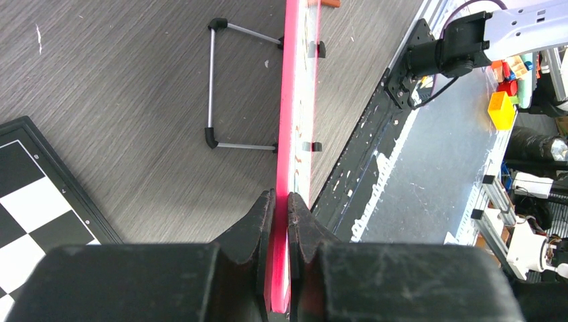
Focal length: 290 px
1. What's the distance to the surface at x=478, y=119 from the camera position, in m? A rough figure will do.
about 0.79 metres
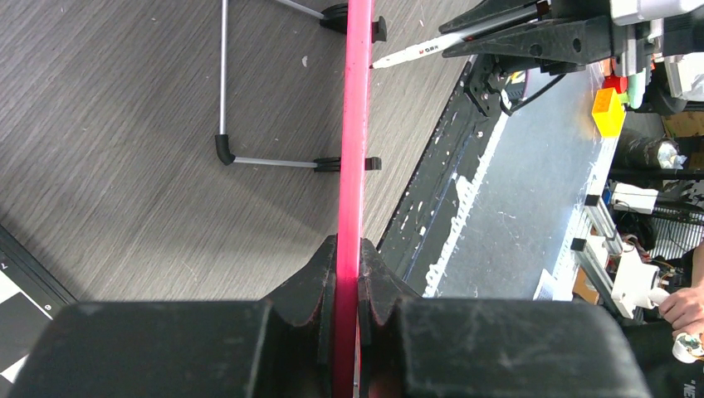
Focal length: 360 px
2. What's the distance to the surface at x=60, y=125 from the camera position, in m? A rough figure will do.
about 0.24 metres
